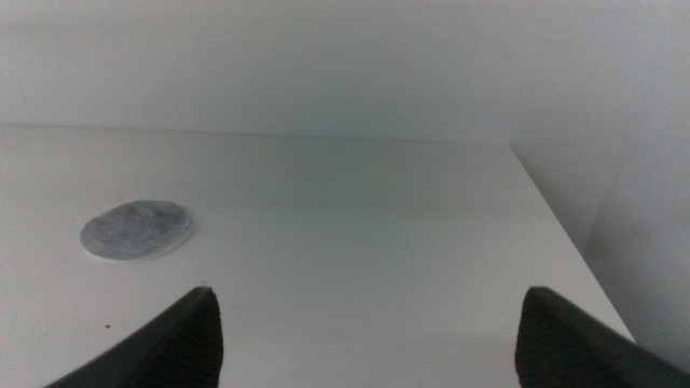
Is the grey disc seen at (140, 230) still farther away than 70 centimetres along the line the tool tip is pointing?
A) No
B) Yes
A
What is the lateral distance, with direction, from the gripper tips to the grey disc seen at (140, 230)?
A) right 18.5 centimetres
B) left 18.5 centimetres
B
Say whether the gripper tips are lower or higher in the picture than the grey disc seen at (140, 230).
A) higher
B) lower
B
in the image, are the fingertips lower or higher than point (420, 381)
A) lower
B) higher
B
